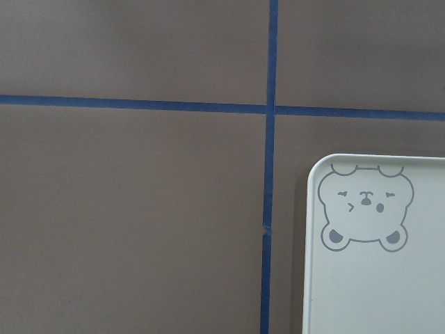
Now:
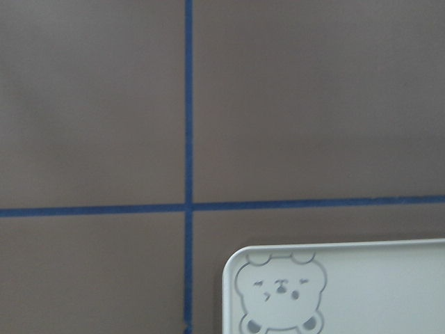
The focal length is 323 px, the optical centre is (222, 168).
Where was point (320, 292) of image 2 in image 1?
[406, 207]
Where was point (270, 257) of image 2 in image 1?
[356, 168]
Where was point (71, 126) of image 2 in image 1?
[146, 13]
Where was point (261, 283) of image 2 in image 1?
[345, 193]
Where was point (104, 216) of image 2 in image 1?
[181, 114]
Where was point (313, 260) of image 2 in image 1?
[401, 174]
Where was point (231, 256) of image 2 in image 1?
[316, 163]
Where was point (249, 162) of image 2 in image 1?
[340, 64]
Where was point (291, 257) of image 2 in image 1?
[378, 168]
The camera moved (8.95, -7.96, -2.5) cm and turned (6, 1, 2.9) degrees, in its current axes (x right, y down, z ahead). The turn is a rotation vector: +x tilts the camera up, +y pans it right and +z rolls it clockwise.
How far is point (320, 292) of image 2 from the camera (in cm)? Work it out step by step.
Same point in image 1: (406, 207)
Lens distortion: small
Corrected for the turn = (406, 207) rotated by (-6, -1, -2.9) degrees = (404, 232)
Shift in x = 404 - 320 = 84 px
Pixels from centre = 404 - 222 = 182 px
Depth = (focal length * move right - pixels from centre * move ahead) / shift = (323 * 8.95 - 182 * (-2.5)) / 84 = (2890.85 - (-455)) / 84 = 3345.85 / 84 = 39.8 cm
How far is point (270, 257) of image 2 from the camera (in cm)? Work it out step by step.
Same point in image 1: (356, 168)
Lens distortion: small
Corrected for the turn = (356, 168) rotated by (-6, -1, -2.9) degrees = (351, 195)
Shift in x = 351 - 270 = 81 px
Pixels from centre = 351 - 222 = 129 px
Depth = (focal length * move right - pixels from centre * move ahead) / shift = (323 * 8.95 - 129 * (-2.5)) / 81 = (2890.85 - (-322.5)) / 81 = 3213.35 / 81 = 39.7 cm
